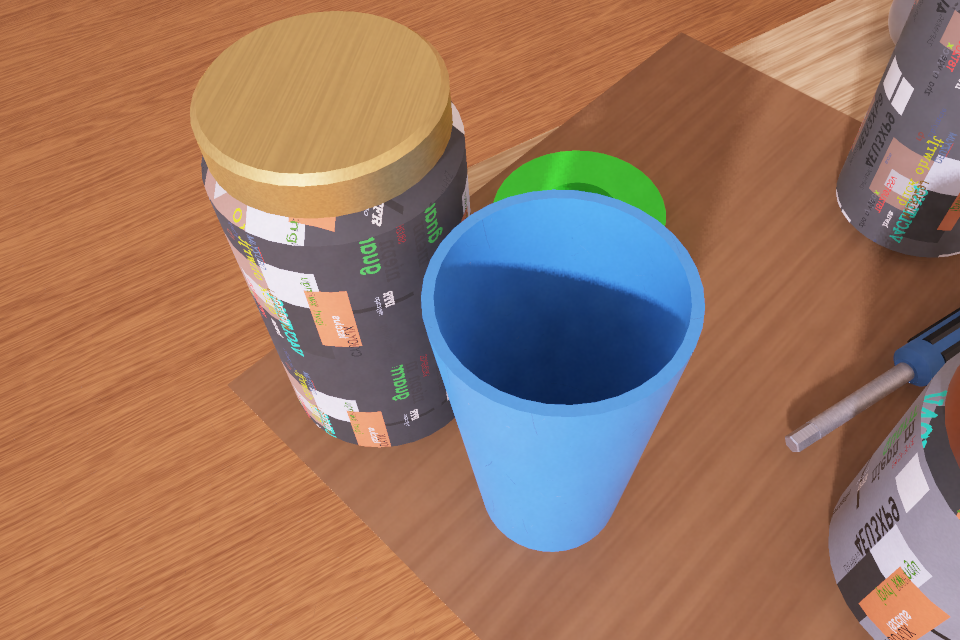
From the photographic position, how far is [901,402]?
30.2 centimetres

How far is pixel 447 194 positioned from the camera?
216 millimetres

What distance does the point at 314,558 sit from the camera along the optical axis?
1135mm

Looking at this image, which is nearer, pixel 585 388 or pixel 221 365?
pixel 585 388

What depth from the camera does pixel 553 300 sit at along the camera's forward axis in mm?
246

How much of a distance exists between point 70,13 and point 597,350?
201.4 centimetres

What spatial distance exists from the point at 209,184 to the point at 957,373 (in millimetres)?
192

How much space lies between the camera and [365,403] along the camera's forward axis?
26.8 centimetres

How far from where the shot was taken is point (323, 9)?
1850 mm

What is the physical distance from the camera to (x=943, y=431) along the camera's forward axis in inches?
7.94

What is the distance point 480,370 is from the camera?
252 millimetres

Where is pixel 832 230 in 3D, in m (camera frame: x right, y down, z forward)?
(0.148, -0.038, 0.350)

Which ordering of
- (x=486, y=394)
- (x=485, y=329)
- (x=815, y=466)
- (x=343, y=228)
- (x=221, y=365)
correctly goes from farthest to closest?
(x=221, y=365), (x=815, y=466), (x=485, y=329), (x=343, y=228), (x=486, y=394)

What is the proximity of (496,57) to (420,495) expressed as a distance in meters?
1.563

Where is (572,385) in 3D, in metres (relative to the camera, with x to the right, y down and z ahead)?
(0.031, 0.022, 0.276)

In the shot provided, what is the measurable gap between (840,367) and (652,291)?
0.131 meters

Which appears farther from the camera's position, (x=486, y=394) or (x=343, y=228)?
(x=343, y=228)
